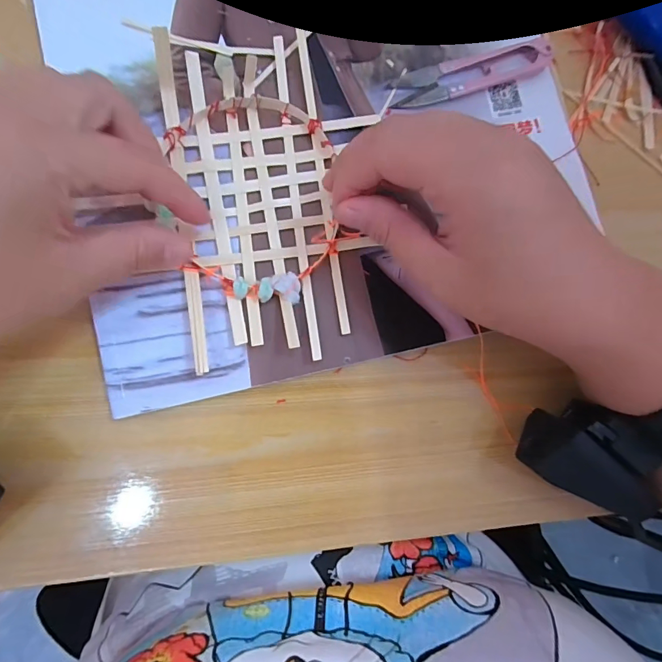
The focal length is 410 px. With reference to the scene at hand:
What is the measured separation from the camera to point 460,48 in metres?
0.246

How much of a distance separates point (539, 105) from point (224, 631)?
1.083ft

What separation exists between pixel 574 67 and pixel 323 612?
344 millimetres

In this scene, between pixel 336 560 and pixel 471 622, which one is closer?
pixel 471 622

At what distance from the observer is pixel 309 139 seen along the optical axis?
23.0cm

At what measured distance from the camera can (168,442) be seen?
21.5 centimetres

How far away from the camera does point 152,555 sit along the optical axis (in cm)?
20.7

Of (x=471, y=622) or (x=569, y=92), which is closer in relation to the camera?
(x=471, y=622)

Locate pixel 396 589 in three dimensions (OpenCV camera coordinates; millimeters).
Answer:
(32, 125, 197)

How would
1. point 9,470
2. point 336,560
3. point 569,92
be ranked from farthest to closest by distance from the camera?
point 569,92 → point 336,560 → point 9,470

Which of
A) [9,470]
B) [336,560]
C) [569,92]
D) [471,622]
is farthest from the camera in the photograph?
[569,92]

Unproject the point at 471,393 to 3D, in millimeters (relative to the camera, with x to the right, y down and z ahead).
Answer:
(81, 36, 235)

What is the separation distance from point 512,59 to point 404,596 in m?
0.300

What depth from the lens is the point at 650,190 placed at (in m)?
0.261

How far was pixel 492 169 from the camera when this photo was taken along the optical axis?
143 millimetres

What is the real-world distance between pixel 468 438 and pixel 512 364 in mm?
51

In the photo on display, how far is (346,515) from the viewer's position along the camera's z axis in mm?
220

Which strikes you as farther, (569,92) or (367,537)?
(569,92)

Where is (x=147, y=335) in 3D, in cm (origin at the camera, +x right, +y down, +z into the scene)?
(-9.4, 0.2, 20.8)

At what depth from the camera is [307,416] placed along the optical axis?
0.734ft

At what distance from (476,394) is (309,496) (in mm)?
110

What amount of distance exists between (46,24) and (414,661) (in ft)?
1.150

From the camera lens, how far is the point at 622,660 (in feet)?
0.568
